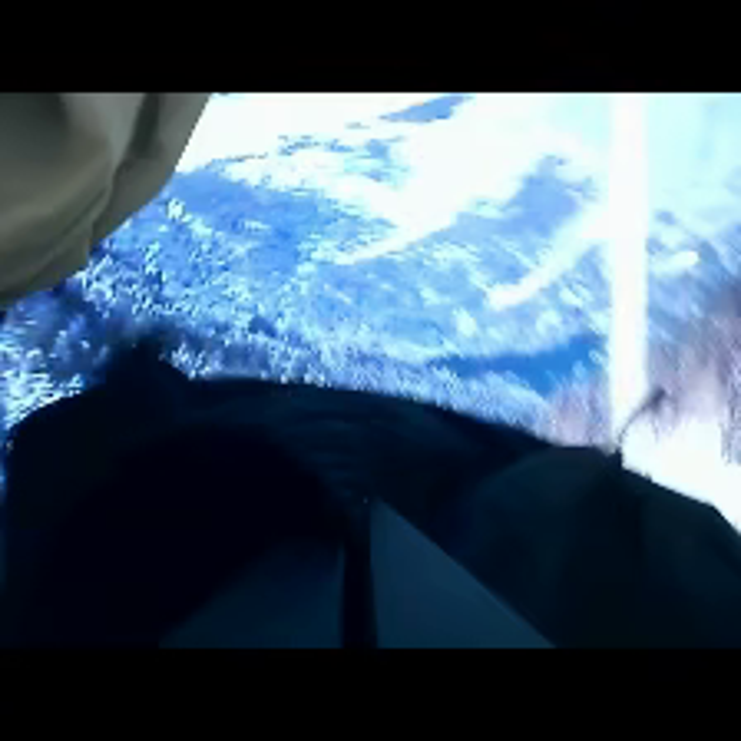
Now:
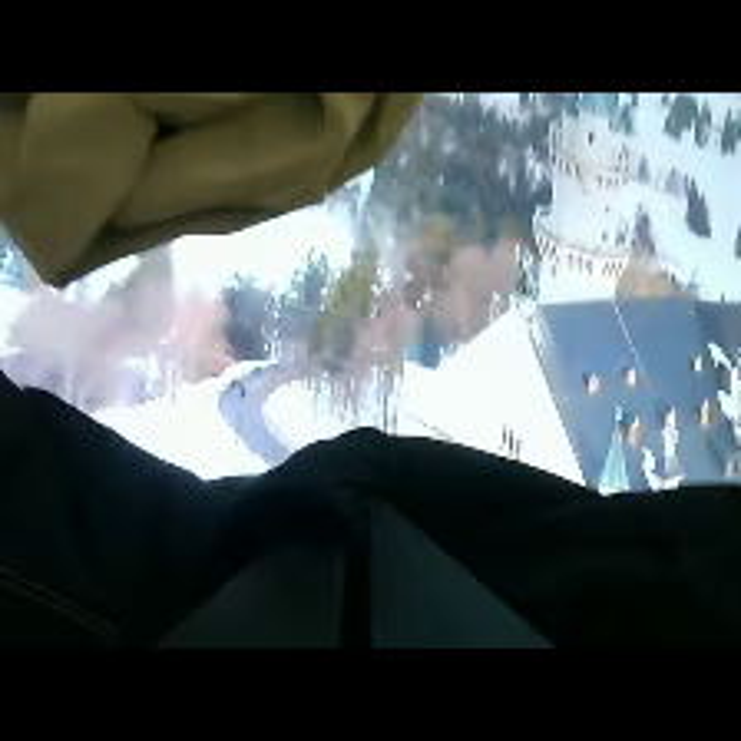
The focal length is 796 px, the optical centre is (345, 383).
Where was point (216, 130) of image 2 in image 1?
out of view
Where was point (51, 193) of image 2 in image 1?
out of view
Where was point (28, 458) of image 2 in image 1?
out of view
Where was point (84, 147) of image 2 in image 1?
out of view
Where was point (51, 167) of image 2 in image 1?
out of view
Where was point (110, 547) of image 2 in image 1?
out of view
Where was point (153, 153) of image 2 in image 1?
out of view
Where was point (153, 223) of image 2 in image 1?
out of view
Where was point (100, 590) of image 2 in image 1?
out of view
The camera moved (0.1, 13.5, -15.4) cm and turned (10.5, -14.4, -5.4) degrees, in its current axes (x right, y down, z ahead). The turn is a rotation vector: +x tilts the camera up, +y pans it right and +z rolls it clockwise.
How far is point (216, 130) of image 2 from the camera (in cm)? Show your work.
Match in image 1: out of view, so can't triangulate
Estimated depth ≈ 48.9 cm
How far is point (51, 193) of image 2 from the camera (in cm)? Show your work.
Match in image 1: out of view, so can't triangulate
Estimated depth ≈ 43.6 cm
